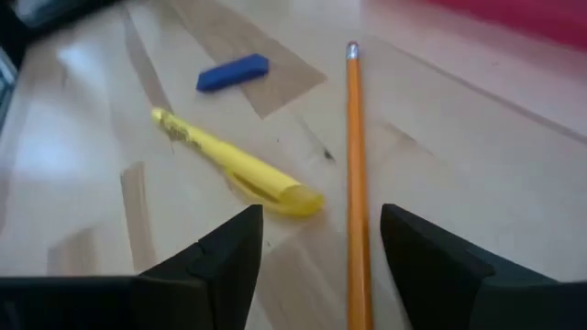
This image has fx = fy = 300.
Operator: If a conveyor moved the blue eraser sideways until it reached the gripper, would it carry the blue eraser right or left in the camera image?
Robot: Right.
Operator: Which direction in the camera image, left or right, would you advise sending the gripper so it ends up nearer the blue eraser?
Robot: Left.
